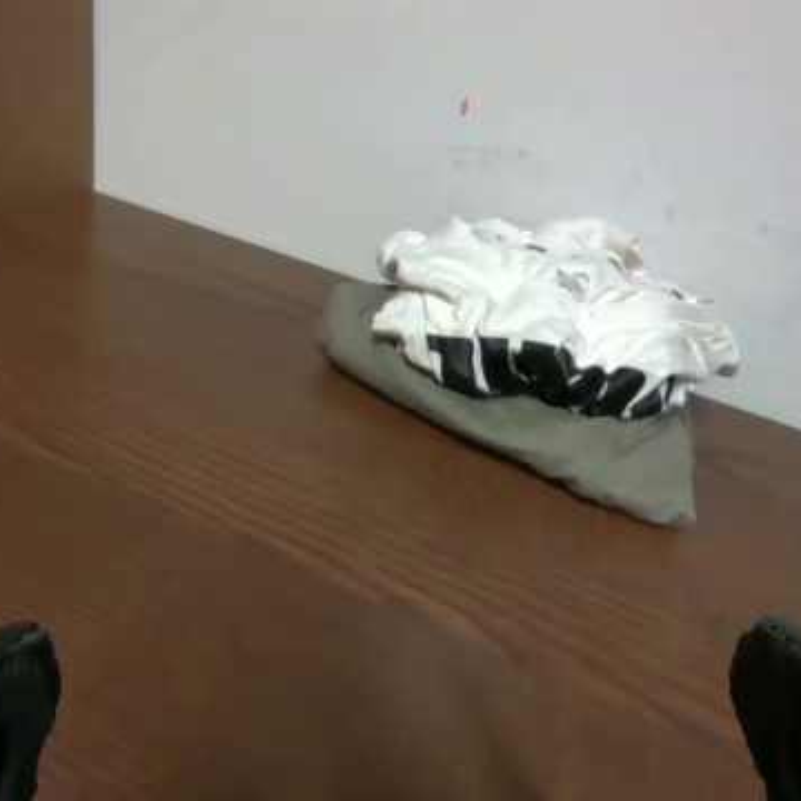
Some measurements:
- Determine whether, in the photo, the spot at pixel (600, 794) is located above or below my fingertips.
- In the photo, the spot at pixel (600, 794) is below the fingertips.
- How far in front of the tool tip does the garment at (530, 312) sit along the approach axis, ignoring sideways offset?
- The garment at (530, 312): 0.347 m.
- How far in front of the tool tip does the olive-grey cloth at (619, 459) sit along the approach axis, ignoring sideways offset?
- The olive-grey cloth at (619, 459): 0.299 m.
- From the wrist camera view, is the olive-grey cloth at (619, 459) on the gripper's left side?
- no
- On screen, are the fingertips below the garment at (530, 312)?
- Yes.
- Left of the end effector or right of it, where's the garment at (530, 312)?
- Pretty sure it's right.
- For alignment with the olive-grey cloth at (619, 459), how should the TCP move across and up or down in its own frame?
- It's 0.131 m right and 0.147 m down.
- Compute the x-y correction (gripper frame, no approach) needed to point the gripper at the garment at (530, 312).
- Go 0.080 m right and 0.072 m down.
